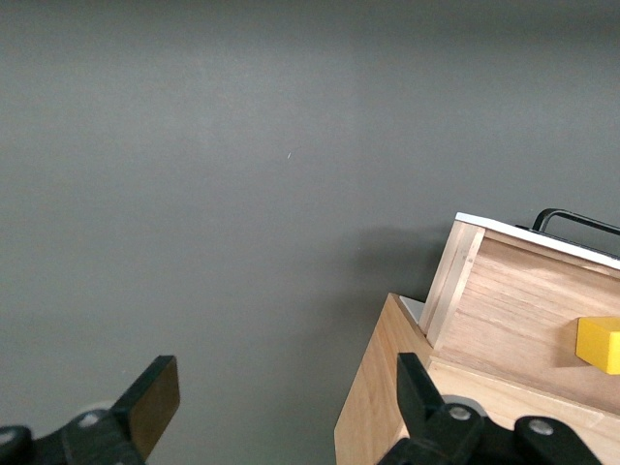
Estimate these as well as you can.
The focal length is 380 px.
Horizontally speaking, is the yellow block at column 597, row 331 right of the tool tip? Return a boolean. True
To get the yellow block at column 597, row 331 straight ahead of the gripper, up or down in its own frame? The gripper should go down.
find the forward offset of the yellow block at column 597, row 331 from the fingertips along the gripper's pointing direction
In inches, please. The yellow block at column 597, row 331 is 9.9 inches ahead.
